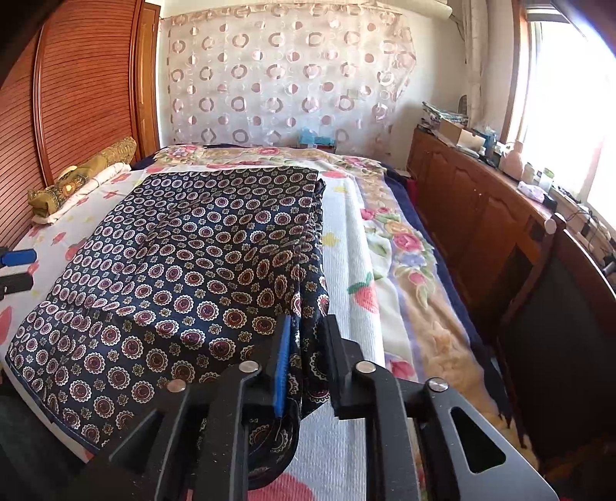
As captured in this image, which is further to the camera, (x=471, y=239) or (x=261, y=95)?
(x=261, y=95)

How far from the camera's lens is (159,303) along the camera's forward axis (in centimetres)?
13.5

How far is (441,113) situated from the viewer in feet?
4.304

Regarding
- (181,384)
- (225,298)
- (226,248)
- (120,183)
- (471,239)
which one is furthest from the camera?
(471,239)

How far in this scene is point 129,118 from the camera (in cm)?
87.1

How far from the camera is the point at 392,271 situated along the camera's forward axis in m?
0.605

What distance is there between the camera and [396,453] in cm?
4.2

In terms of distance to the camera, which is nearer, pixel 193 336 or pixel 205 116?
pixel 193 336

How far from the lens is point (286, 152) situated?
128.0cm

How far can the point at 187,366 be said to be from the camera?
11.1 centimetres

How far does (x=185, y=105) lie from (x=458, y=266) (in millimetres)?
2442

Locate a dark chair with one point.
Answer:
[558,308]

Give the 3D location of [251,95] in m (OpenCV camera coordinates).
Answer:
(-0.457, -1.369, 1.582)

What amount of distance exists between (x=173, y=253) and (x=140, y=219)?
0.093 m

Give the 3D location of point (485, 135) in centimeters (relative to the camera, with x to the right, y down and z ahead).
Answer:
(118.2, -85.2, 111.1)

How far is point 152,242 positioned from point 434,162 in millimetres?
1742

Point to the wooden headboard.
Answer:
(88, 88)

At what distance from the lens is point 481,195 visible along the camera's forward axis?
3.179 feet
